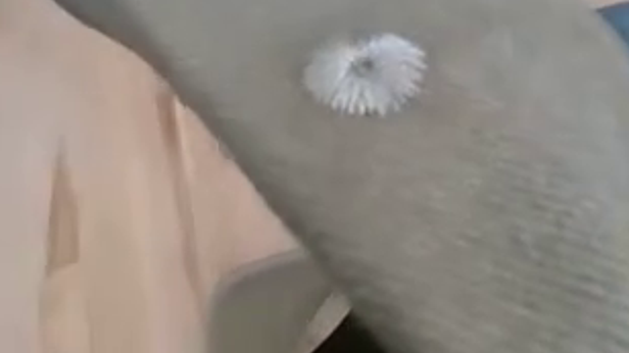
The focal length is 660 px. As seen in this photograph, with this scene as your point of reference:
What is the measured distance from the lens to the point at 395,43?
72 millimetres

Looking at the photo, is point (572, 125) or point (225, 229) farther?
point (225, 229)

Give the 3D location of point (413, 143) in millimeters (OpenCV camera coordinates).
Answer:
(10, -3, 66)

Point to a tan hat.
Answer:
[444,156]

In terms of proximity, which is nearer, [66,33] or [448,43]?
[448,43]

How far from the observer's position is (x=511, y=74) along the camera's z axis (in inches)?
2.77

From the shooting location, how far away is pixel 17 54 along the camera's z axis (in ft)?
2.09

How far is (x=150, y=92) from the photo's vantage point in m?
0.54

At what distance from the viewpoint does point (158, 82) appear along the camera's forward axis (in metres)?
0.54

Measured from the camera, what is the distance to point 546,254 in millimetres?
60

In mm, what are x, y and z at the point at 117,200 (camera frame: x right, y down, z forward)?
(-143, 17, 511)

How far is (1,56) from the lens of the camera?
2.124 ft

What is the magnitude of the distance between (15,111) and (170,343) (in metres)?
0.28

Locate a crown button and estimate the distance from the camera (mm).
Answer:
(366, 74), 70 mm

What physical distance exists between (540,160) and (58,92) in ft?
1.91

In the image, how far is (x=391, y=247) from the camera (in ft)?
0.21

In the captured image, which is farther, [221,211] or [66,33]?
[66,33]

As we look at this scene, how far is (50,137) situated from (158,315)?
0.671 ft
